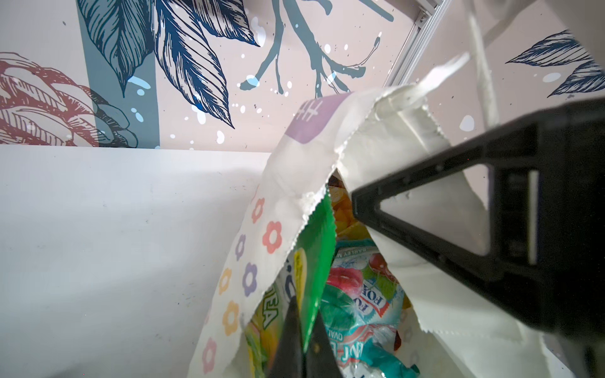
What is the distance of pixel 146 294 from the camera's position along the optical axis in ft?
0.730

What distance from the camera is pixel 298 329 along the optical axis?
0.073 meters

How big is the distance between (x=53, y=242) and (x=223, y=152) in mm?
291

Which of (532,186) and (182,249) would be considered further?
(182,249)

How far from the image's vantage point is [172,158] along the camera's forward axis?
39.6 centimetres

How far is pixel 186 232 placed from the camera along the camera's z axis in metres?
0.291

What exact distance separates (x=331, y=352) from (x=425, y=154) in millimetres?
80

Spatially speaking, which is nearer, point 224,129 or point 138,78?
point 138,78

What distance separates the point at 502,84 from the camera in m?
0.435

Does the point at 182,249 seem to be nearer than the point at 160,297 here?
No

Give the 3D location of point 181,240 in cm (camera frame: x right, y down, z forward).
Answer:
(-15.9, 7.0, 28.1)

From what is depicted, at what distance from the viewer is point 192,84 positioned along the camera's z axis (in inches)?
15.36

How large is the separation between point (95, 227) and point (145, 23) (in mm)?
279

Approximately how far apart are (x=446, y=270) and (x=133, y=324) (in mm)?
262

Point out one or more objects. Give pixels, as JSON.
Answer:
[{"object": "green snack packet", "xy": [316, 249]}, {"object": "teal packet", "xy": [357, 311]}]

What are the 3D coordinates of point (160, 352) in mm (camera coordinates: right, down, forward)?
(-128, 143, 192)

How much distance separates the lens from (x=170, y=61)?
0.356 meters

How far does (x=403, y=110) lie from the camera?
0.082 m
